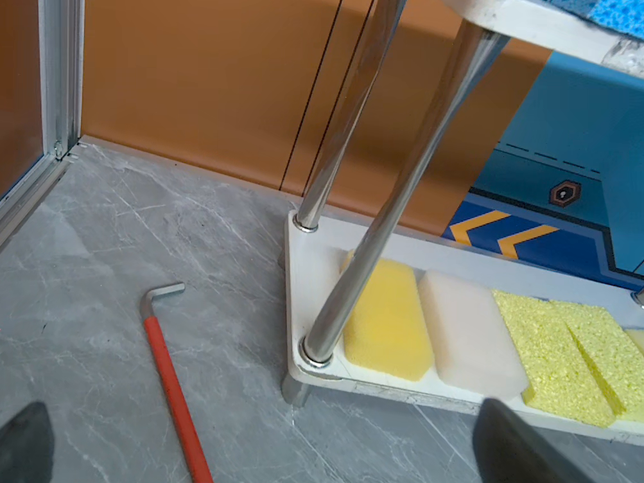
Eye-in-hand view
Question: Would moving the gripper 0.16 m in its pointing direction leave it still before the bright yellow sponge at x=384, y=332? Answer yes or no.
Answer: Yes.

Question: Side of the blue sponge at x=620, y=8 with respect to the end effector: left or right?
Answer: In the photo, the blue sponge at x=620, y=8 is found to the right of the gripper.

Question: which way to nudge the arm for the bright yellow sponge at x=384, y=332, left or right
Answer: With the gripper as reference, the bright yellow sponge at x=384, y=332 sits to the right.

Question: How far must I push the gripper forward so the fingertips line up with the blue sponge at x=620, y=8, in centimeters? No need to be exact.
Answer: Ignoring sideways offset, the blue sponge at x=620, y=8 is ahead of the fingertips along the tool axis by 14 cm.

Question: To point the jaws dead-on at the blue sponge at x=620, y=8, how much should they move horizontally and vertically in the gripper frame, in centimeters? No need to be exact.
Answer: The in-plane displacement from the gripper axis to the blue sponge at x=620, y=8 amounts to 16 cm to the right and 7 cm up.

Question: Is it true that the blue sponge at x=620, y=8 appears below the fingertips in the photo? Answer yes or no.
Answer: No.

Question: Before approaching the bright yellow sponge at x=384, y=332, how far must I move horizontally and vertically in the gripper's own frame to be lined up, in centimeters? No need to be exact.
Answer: The sideways and vertical offset from the gripper's axis to the bright yellow sponge at x=384, y=332 is 11 cm to the right and 19 cm down.

